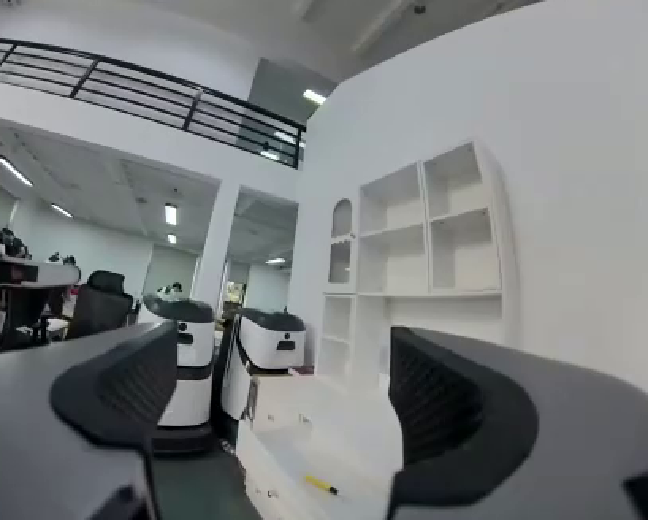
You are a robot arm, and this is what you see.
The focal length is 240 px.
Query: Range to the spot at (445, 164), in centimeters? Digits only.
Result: 108.0
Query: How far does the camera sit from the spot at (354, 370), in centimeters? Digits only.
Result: 124.5
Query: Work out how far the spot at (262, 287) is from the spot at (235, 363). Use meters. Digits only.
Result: 6.369
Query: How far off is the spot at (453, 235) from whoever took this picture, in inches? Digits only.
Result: 45.5
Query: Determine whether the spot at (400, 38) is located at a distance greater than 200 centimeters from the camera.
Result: Yes.
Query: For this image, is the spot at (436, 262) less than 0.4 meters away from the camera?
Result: No.
